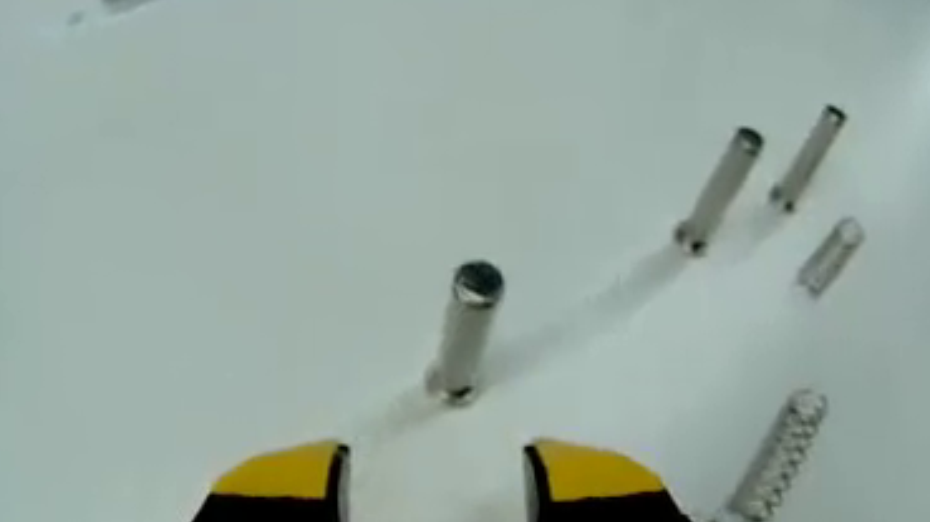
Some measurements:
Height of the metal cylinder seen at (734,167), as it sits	2.2 inches.
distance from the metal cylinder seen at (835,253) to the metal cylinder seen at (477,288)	7.4 inches.
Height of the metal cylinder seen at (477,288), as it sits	2.3 inches.
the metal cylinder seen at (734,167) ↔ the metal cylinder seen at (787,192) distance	3.2 inches.
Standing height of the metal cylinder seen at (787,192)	2.2 inches.
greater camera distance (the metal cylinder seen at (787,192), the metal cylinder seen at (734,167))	The metal cylinder seen at (787,192).
